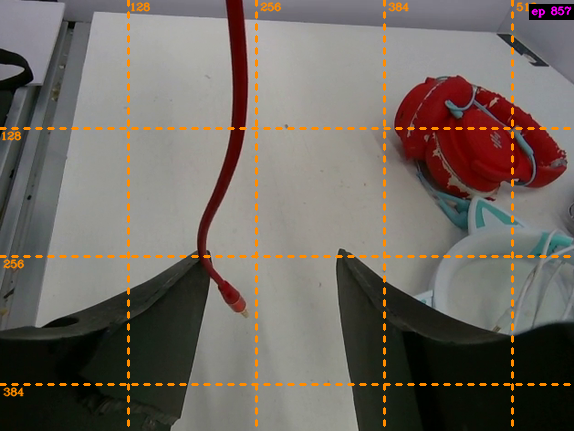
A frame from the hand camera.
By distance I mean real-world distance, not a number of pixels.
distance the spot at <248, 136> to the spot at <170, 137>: 76 millimeters
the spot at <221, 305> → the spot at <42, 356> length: 205 millimeters
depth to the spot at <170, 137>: 346 millimeters
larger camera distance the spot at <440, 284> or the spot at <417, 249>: the spot at <417, 249>
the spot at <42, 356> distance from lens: 47 millimeters
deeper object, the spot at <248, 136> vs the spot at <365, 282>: the spot at <248, 136>
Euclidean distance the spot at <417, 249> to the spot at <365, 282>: 217 millimeters
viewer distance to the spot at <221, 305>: 247 millimeters
